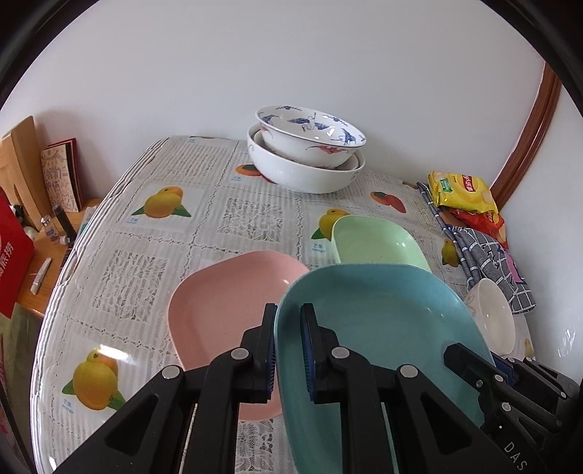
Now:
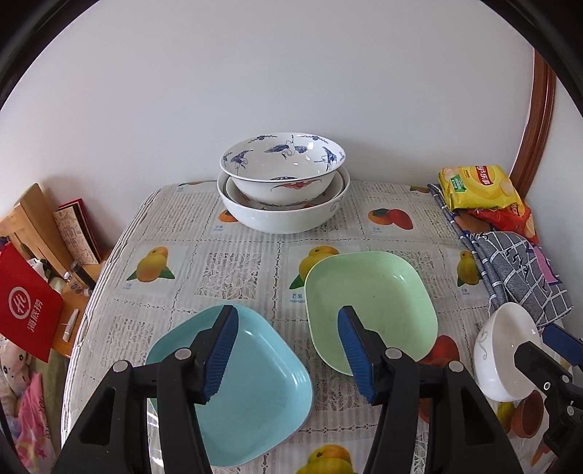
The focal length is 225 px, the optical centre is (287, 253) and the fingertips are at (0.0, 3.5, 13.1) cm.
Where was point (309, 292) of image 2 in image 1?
[336, 240]
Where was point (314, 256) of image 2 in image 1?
[331, 215]
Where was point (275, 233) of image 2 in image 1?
[293, 191]
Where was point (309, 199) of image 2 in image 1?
[332, 167]
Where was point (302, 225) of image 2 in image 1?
[325, 186]
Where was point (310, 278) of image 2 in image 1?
[335, 229]
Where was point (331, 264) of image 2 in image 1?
[350, 222]
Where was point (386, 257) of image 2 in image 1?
[392, 226]
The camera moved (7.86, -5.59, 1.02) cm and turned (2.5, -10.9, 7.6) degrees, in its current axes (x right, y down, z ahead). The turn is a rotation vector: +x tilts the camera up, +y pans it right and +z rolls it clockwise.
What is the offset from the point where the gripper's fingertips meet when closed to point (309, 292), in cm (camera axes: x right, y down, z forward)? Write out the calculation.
Match in image 1: (336, 240)
Lens distortion: small
Without the rotation = (336, 240) rotated by (-2.5, 10.9, -7.6) degrees = (381, 240)
Parallax in x = 381 − 309 = 72 px
Pixels from centre = 381 − 287 = 94 px
Depth = (focal length × move right − pixels from centre × move ahead) ÷ parallax = (225 × 7.86 − 94 × 1.02) ÷ 72 = (1768.5 − 95.88) ÷ 72 = 1672.62 ÷ 72 = 23.2 cm
Right of the camera = (x − centre x) × depth ÷ focal length = (309 − 287) × 23.2 ÷ 225 = 2.3 cm
Down from the camera = (y − centre y) × depth ÷ focal length = (292 − 253) × 23.2 ÷ 225 = 4.0 cm
Offset = (right, down, depth) − fingertips = (2.3, 4.0, 23.2) − (0.0, 3.5, 13.1) = (2.3, 0.5, 10.1) cm
If I closed now, would that point be between the fingertips? no
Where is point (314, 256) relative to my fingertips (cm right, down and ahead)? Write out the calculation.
Match in image 1: (331, 215)
Lens distortion: small
Without the rotation = (331, 215) rotated by (-2.5, 10.9, -7.6) degrees = (372, 215)
Parallax in x = 372 − 314 = 58 px
Pixels from centre = 372 − 287 = 85 px
Depth = (focal length × move right − pixels from centre × move ahead) ÷ parallax = (225 × 7.86 − 85 × 1.02) ÷ 58 = (1768.5 − 86.7) ÷ 58 = 1681.8 ÷ 58 = 29.0 cm
Right of the camera = (x − centre x) × depth ÷ focal length = (314 − 287) × 29.0 ÷ 225 = 3.5 cm
Down from the camera = (y − centre y) × depth ÷ focal length = (256 − 253) × 29.0 ÷ 225 = 0.4 cm
Offset = (right, down, depth) − fingertips = (3.5, 0.4, 29.0) − (0.0, 3.5, 13.1) = (3.5, -3.1, 15.9) cm
If I closed now, would that point be between the fingertips? no
